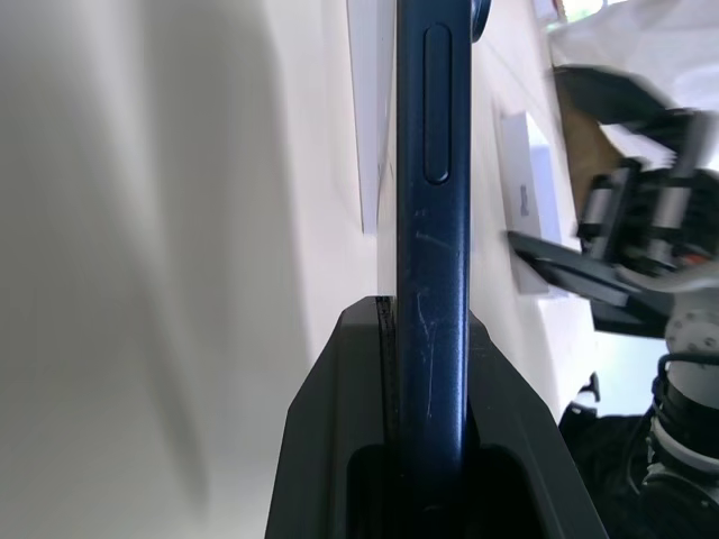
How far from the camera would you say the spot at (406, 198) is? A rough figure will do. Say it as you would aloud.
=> Six centimetres
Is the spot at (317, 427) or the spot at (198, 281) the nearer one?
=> The spot at (317, 427)
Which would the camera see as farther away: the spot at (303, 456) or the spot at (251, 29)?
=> The spot at (251, 29)
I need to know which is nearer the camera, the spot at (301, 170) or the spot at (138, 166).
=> The spot at (138, 166)
